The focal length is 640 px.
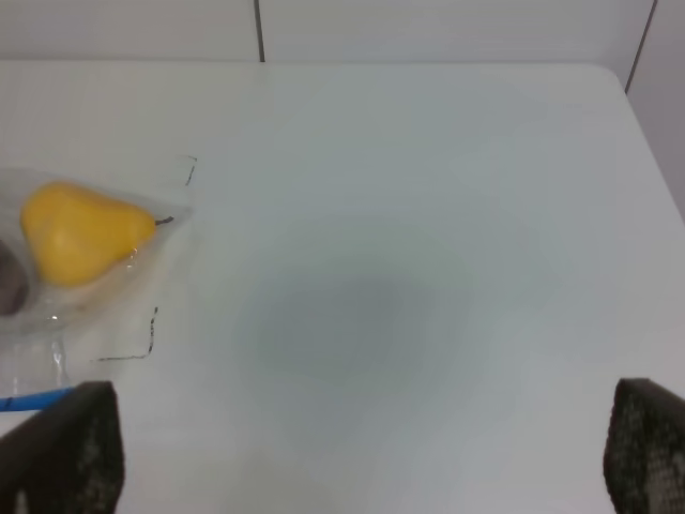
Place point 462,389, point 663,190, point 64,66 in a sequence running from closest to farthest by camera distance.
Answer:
point 462,389, point 663,190, point 64,66

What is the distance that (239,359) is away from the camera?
0.469 meters

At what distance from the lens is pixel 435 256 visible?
1.748 ft

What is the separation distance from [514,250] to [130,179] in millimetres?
356

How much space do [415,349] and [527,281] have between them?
0.113 meters

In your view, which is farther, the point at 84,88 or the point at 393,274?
the point at 84,88

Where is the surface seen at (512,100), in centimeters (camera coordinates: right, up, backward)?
(18.1, 16.9, -68.3)

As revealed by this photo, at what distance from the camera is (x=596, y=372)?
455 mm

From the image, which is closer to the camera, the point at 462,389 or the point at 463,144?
the point at 462,389

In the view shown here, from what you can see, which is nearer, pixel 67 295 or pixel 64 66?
pixel 67 295

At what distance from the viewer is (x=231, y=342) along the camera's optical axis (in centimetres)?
47.9

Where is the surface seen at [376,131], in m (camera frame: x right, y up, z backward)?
(0.036, 0.131, -0.652)

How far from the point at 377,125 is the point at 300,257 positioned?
7.73 inches

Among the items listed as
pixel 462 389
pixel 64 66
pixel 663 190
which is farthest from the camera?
pixel 64 66

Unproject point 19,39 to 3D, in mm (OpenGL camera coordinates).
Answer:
(-370, 257, -752)

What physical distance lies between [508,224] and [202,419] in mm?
300

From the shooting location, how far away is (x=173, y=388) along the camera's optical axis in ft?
1.489

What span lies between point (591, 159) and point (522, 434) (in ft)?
1.005

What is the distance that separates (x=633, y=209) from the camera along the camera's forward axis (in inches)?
22.30

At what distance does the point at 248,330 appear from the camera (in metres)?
0.487

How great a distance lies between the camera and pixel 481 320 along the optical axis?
0.488m

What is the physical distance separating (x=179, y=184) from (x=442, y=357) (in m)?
0.298

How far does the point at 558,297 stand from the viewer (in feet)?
1.644
